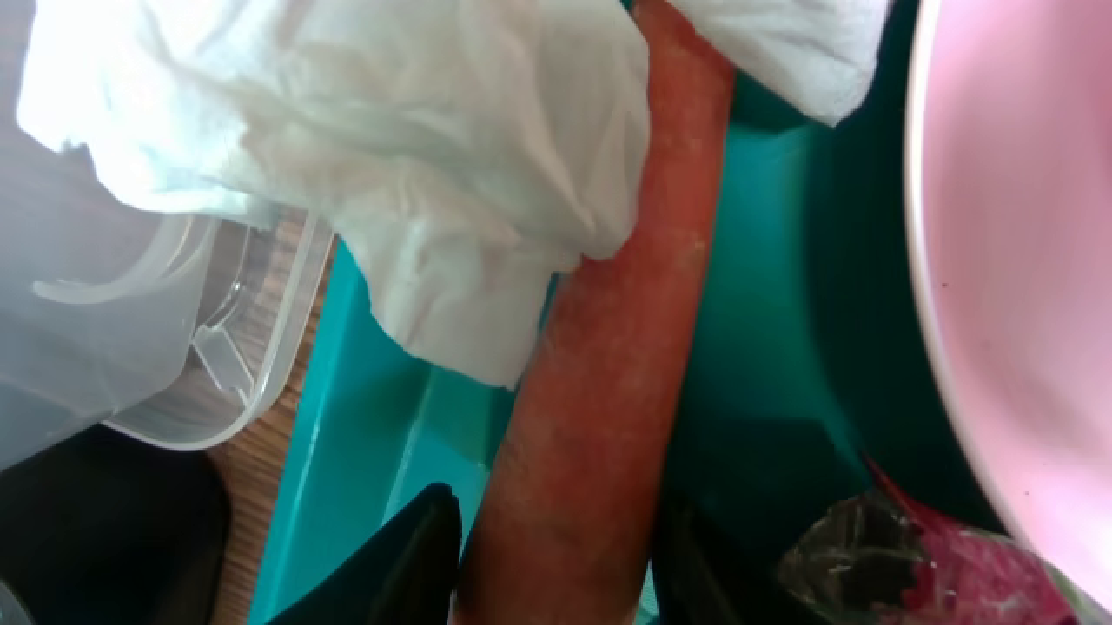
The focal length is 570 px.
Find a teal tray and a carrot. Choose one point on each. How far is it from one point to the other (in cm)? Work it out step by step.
Teal tray: at (808, 389), depth ~ 9.2 cm
Carrot: at (558, 547), depth ~ 7.8 cm
Offset across the image ~ 4.5 cm
Depth offset = 9.2 - 7.8 = 1.4 cm
Straight-line distance = sqrt(offset across the image**2 + depth offset**2) = sqrt(4.5**2 + 1.4**2) = 4.7 cm
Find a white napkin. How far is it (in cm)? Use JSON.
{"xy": [435, 120], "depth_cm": 5.2}
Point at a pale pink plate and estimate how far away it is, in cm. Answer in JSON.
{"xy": [1010, 103], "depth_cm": 6.9}
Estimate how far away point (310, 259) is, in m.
0.104
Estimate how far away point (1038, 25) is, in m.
0.068
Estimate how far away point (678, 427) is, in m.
0.097
